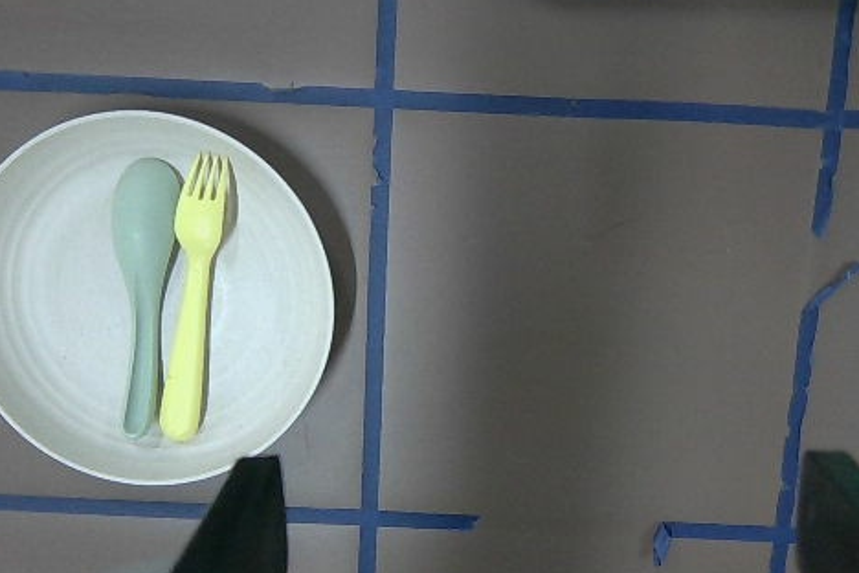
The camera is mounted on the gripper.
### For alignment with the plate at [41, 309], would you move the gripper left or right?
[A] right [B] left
[B]

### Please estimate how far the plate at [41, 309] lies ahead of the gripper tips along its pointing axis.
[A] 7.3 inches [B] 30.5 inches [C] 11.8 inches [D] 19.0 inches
[C]

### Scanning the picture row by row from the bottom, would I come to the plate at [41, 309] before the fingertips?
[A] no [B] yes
[A]

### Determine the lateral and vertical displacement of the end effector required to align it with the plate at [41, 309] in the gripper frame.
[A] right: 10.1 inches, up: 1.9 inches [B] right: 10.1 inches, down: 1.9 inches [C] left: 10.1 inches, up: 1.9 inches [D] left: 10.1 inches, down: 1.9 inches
[D]

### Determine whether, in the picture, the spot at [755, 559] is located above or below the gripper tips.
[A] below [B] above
[A]

